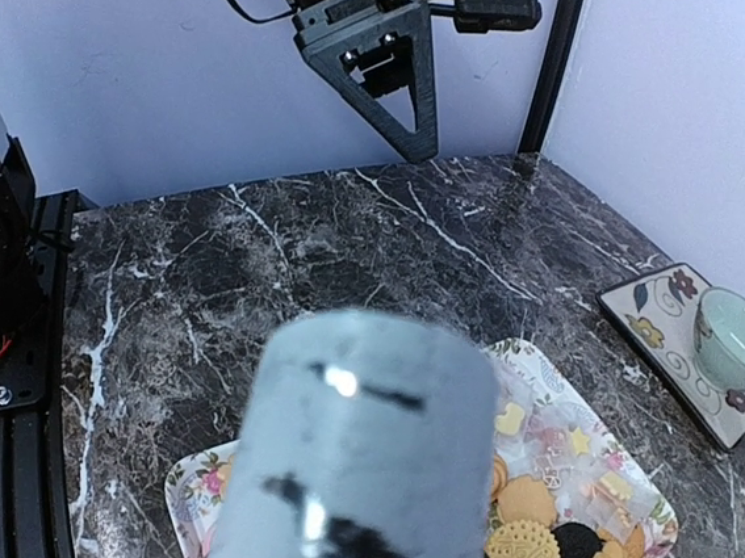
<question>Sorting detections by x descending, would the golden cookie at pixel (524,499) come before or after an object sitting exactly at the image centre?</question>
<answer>before</answer>
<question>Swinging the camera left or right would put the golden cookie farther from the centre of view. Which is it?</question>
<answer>left</answer>
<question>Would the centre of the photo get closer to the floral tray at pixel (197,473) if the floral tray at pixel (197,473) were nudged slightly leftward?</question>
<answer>no</answer>
